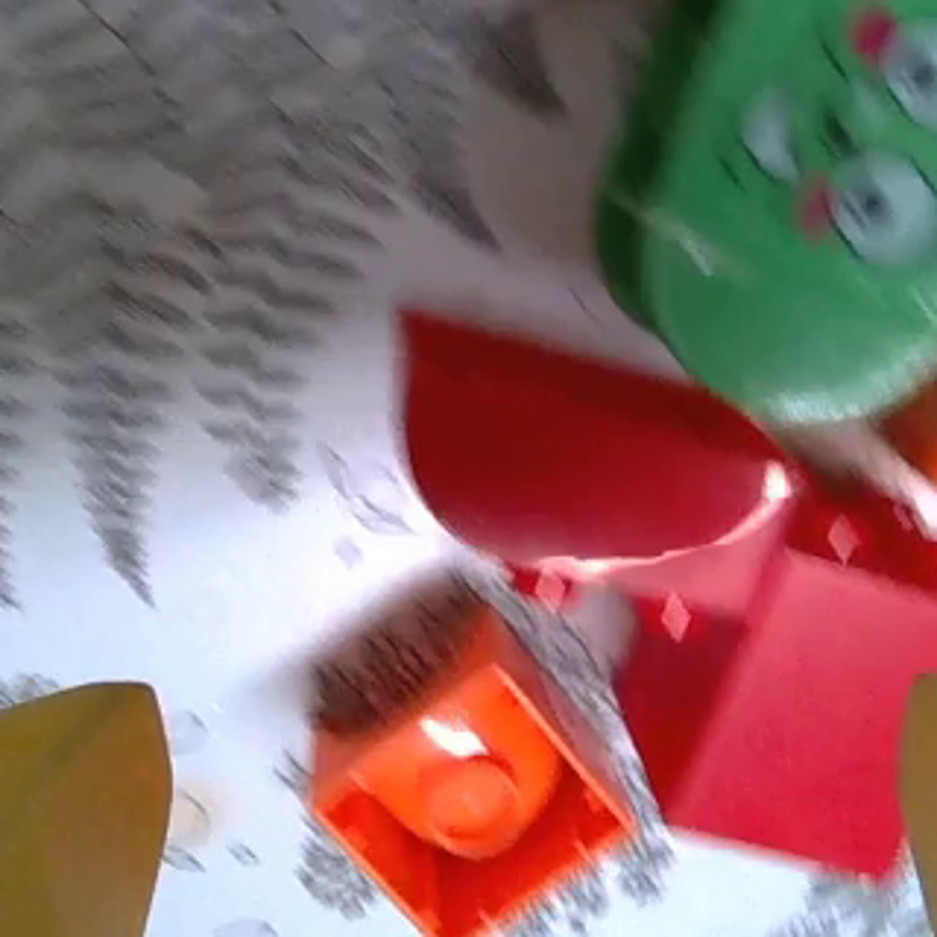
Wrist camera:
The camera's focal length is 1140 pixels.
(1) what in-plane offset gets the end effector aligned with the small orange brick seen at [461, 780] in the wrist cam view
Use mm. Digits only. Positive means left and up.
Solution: (9, -52)
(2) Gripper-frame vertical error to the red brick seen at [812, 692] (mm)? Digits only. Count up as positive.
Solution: -28
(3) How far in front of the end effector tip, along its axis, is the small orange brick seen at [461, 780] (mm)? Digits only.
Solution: 41
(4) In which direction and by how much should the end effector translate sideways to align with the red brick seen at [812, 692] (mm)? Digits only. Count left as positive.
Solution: -34
